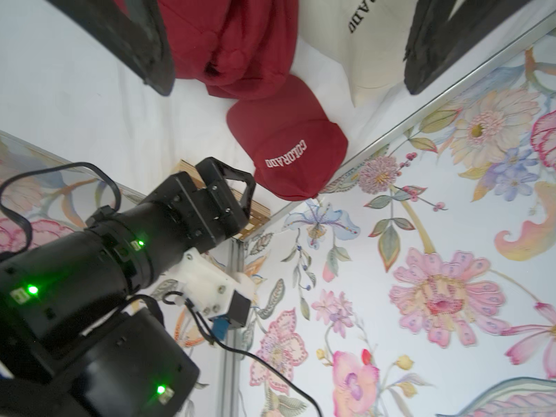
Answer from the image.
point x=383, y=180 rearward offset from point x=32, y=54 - 15 cm
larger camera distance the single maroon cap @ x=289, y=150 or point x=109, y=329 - the single maroon cap @ x=289, y=150
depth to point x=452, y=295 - 34 cm
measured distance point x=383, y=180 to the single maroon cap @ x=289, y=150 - 23 cm
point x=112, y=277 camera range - 15 cm
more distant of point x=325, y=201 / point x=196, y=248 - point x=325, y=201
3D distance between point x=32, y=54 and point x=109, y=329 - 41 cm
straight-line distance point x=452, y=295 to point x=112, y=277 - 42 cm
